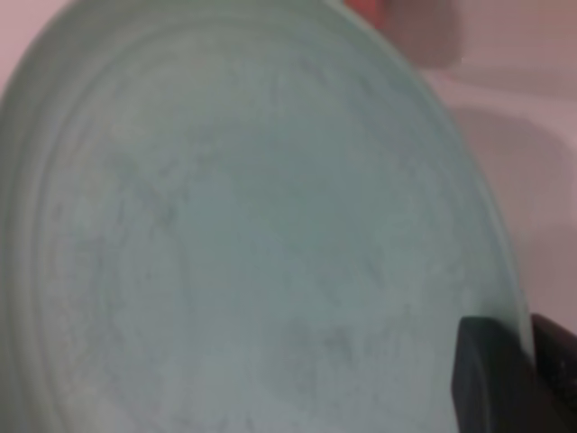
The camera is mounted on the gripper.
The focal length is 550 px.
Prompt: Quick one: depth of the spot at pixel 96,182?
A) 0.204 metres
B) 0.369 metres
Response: A

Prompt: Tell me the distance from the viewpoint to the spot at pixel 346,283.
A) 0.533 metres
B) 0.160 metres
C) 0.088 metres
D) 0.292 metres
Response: B

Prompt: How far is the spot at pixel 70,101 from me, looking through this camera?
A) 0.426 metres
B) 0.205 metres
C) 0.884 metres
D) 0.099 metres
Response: B

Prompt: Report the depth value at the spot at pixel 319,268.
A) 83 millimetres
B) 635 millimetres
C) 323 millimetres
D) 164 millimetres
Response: D

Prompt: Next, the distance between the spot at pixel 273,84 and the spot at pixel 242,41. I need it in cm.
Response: 1.7 centimetres

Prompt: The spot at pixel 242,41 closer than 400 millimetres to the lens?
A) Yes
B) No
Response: A

